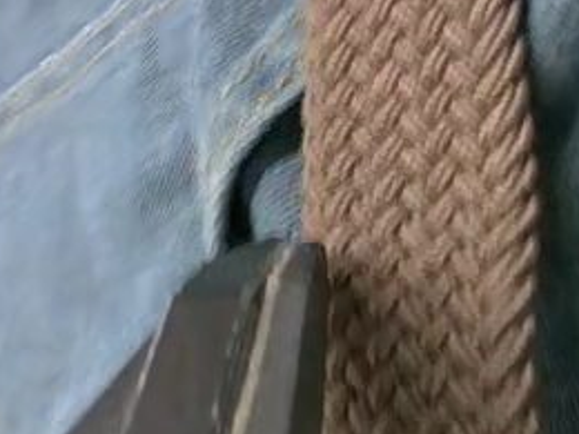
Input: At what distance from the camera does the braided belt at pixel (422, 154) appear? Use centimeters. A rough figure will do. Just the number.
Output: 9
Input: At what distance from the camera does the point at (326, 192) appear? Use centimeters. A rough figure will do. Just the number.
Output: 9
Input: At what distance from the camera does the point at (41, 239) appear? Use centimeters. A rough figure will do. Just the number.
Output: 17
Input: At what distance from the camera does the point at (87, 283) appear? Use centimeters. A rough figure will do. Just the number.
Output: 16
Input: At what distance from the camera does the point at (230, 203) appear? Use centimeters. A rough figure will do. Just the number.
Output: 12
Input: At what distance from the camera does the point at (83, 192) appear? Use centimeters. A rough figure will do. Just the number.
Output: 16
